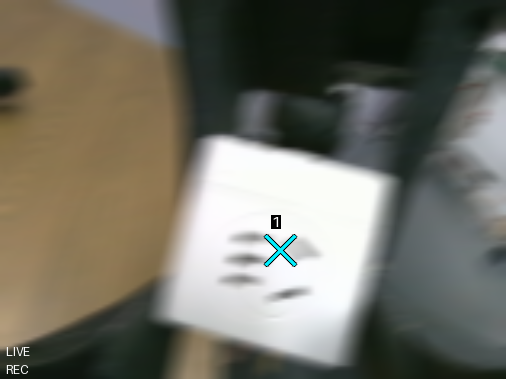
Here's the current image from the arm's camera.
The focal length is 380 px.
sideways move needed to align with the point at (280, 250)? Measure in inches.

Right: 0.2in

